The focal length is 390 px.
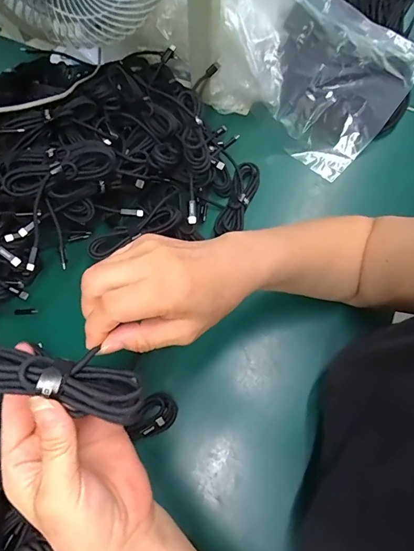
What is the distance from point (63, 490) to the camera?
0.217 metres

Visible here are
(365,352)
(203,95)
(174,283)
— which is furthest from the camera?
(203,95)

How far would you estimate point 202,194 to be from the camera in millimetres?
493

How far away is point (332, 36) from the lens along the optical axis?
48.1cm

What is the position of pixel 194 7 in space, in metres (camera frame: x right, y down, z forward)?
(-0.015, -0.310, 0.426)

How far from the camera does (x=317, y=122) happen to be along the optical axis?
516 mm

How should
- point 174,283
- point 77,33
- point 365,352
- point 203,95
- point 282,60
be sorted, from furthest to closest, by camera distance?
point 203,95, point 282,60, point 77,33, point 365,352, point 174,283

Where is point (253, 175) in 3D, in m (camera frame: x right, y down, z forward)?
(0.060, -0.131, 0.500)

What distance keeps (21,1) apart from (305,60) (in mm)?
336

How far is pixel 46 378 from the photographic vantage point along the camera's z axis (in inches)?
8.95

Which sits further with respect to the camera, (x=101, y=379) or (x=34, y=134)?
(x=34, y=134)

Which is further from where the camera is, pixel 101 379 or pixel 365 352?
pixel 365 352

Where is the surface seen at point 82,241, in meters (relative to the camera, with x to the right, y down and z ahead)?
(-0.157, -0.043, 0.484)

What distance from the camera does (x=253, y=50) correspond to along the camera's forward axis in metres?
0.443

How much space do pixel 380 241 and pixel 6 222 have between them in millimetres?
397

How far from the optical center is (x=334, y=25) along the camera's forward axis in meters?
0.481

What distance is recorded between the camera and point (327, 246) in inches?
13.25

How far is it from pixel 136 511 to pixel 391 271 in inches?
10.23

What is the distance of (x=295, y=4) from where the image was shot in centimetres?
45.4

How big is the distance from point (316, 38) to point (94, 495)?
1.744 ft

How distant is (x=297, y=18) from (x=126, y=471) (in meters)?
0.514

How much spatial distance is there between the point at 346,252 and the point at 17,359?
271mm

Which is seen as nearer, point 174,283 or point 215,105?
point 174,283
